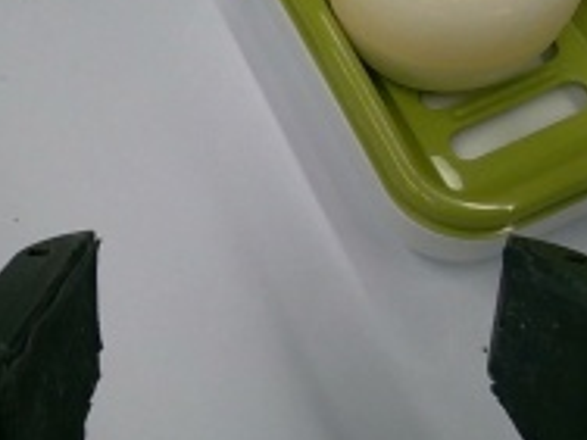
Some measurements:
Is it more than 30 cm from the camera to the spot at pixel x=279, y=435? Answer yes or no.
no

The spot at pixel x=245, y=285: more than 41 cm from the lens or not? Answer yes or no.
no

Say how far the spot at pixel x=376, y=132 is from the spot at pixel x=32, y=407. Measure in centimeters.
11.4 cm

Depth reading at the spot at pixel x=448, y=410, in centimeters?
17.5 cm

